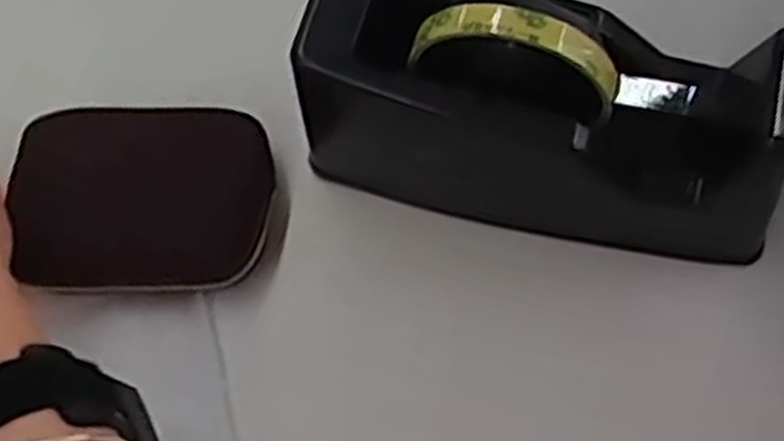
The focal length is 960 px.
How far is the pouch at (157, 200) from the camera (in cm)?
42.0
